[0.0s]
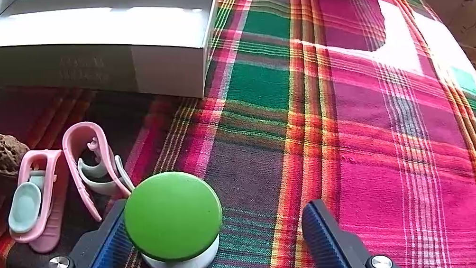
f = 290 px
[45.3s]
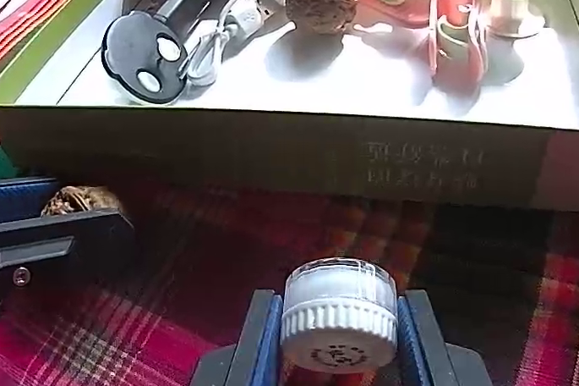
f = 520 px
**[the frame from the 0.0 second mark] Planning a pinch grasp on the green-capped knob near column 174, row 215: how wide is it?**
3.4 centimeters

